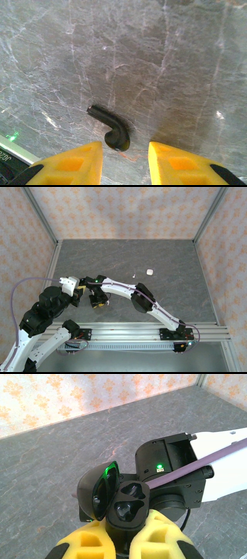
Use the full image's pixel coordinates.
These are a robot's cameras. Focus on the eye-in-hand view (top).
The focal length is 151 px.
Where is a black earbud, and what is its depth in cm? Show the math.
Location: (112, 130)
Edge pixels: (98, 105), (126, 150)
Size in the image = √((126 − 98)² + (150 − 105)²) = 53 px
Actual size ≈ 3.1 cm
Depth = focal length × actual size / size in the image = 151 × 3.1 / 53 = 8.8 cm
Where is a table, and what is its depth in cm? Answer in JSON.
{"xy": [162, 54], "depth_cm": 6.1}
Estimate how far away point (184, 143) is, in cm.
8.1
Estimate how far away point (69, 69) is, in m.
0.081
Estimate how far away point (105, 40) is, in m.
0.066
